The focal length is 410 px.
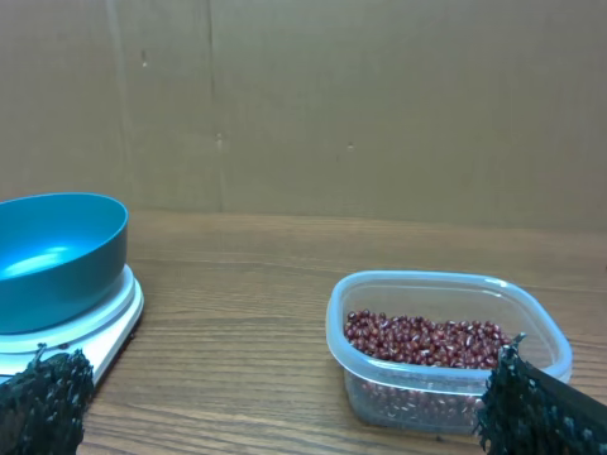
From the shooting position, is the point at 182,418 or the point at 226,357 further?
the point at 226,357

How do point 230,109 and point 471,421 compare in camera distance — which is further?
point 230,109

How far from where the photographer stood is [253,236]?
568mm

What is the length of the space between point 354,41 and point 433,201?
25.1 centimetres

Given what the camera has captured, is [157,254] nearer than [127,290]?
No

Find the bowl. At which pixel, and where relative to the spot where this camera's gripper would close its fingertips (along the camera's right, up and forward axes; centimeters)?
(18, 258), offset (-28.3, 0.3, 30.6)

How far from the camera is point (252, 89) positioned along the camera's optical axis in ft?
1.857

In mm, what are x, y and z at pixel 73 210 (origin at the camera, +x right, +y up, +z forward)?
(-237, 18, 416)

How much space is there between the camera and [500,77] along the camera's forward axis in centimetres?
53.3

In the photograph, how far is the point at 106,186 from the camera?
0.646m

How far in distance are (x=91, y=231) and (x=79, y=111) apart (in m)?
0.280

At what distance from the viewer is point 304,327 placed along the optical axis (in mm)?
395

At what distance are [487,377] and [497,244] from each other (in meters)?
0.349

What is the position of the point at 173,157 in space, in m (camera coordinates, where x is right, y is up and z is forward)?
(-0.197, 0.106, 0.616)

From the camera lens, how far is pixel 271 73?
0.555m

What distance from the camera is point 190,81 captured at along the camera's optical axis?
1.864 ft

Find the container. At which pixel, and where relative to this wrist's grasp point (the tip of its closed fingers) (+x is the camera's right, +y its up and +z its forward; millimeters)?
[447, 378], offset (88, -55, 151)

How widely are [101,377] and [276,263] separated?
231 millimetres

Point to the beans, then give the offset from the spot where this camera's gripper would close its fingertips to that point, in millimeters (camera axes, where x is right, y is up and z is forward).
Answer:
[429,340], offset (98, -51, 219)

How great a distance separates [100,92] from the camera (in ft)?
1.922

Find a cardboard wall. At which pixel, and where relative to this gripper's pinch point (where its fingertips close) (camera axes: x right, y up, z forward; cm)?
(398, 103), offset (13.1, 20.3, 46.2)
